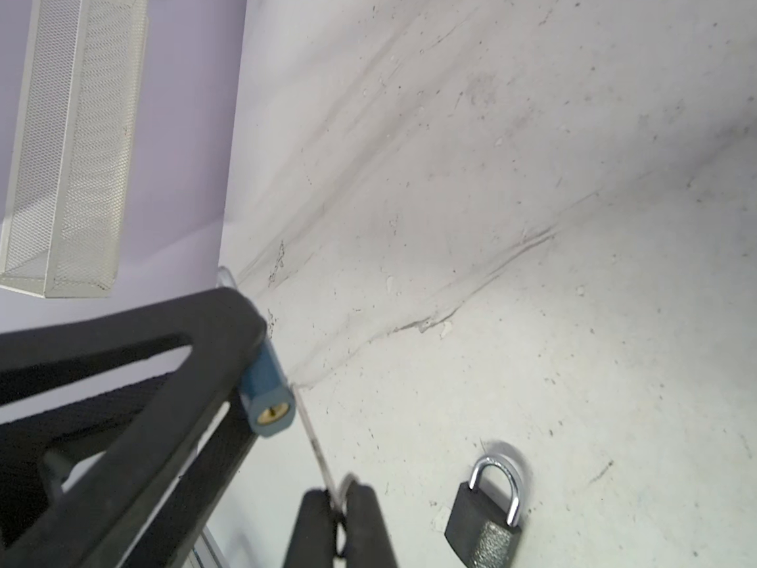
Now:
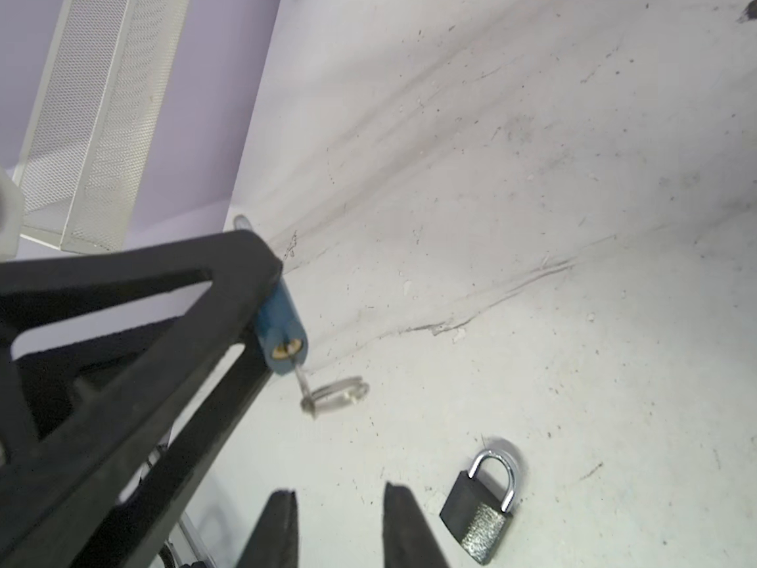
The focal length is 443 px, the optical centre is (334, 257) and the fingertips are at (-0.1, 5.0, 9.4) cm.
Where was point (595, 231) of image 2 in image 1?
[573, 190]
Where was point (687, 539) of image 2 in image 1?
[721, 548]
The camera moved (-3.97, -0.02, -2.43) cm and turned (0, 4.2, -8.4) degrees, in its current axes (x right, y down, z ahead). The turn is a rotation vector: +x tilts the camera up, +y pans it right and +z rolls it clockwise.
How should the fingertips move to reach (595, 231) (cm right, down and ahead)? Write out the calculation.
In image 1: (573, 190)
Lens distortion: small
With the camera's turn undone = (573, 190) rotated by (0, -4.2, 8.4) degrees = (540, 224)
Disparity in x = 540 - 595 = -55 px
Pixels from centre = 540 - 334 = 206 px
Depth = (focal length * move right - pixels from centre * move ahead) / disparity = (443 * (-3.97) - 206 * (-2.43)) / (-55) = (-1758.71 - (-500.58)) / (-55) = -1258.13 / (-55) = 22.9 cm
Right of the camera = (x - centre x) * depth / focal length = (595 - 334) * 22.9 / 443 = 13.5 cm
Down from the camera = (y - centre y) * depth / focal length = (231 - 257) * 22.9 / 443 = -1.3 cm
Offset = (right, down, depth) - fingertips = (13.5, -1.3, 22.9) - (-0.1, 5.0, 9.4) = (13.6, -6.3, 13.5) cm
Between the fingers? no
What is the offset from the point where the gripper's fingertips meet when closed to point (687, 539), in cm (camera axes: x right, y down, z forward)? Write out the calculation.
In image 1: (721, 548)
Lens distortion: small
With the camera's turn undone = (721, 548) rotated by (0, -4.2, 8.4) degrees = (624, 580)
Disparity in x = 624 - 687 = -63 px
Pixels from centre = 624 - 334 = 290 px
Depth = (focal length * move right - pixels from centre * move ahead) / disparity = (443 * (-3.97) - 290 * (-2.43)) / (-63) = (-1758.71 - (-704.7)) / (-63) = -1054.01 / (-63) = 16.7 cm
Right of the camera: about 13.3 cm
Down from the camera: about 10.0 cm
Offset = (right, down, depth) - fingertips = (13.3, 10.0, 16.7) - (-0.1, 5.0, 9.4) = (13.4, 5.0, 7.3) cm
Between the fingers? no
